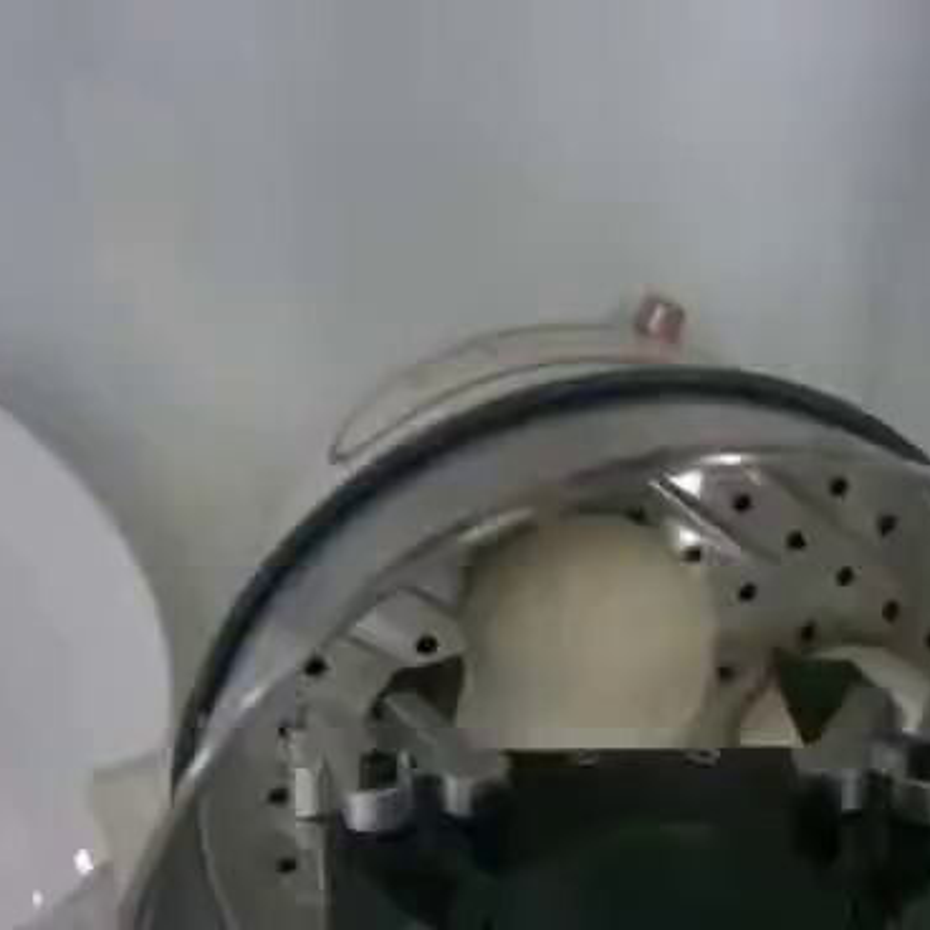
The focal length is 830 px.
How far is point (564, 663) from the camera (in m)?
0.218
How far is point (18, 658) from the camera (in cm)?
36.1
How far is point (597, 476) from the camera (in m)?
0.176
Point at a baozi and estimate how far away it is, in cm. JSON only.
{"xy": [585, 620], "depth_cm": 21.7}
